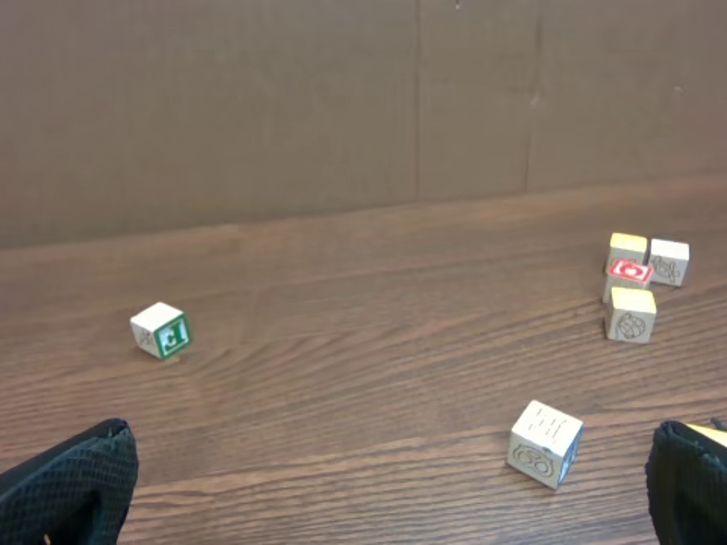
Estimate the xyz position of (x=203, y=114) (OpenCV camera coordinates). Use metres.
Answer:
(-0.175, -0.174, 0.548)

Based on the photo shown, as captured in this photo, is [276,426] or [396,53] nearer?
[276,426]

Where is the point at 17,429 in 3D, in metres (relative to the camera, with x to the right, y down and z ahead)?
(-0.228, 0.104, 0.332)

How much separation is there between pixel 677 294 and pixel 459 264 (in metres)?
0.195

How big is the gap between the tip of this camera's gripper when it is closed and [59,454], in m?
0.053

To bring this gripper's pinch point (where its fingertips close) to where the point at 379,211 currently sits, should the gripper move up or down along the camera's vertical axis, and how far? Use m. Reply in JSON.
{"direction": "up", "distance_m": 0.110}

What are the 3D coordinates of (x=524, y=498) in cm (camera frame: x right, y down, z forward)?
(8.8, 12.3, 26.3)

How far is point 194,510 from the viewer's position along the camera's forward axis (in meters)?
0.270

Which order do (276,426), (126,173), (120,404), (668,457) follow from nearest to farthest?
1. (668,457)
2. (276,426)
3. (120,404)
4. (126,173)

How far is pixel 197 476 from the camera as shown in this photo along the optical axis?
0.948 ft

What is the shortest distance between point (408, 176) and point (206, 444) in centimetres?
40.7

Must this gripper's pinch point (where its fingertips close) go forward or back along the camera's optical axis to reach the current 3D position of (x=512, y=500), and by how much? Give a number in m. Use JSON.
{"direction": "forward", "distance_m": 0.167}

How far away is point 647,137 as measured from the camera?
24.66 inches

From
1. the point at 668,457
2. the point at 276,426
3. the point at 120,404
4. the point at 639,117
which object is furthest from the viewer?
the point at 639,117

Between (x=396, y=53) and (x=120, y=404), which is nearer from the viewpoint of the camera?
(x=120, y=404)

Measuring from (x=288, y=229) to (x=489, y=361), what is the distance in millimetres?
307

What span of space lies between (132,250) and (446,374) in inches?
15.30

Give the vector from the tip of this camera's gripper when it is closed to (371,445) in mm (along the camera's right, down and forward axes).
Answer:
(2, 72, 205)

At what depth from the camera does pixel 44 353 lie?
0.402 metres

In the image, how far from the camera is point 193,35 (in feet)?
1.676

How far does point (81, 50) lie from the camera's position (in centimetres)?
50.5

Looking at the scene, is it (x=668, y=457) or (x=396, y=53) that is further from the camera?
(x=396, y=53)

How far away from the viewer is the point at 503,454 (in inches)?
11.34

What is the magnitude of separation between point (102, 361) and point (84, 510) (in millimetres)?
357

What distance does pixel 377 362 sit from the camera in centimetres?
36.7

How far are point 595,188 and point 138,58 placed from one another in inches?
22.10

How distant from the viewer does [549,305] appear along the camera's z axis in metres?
0.416
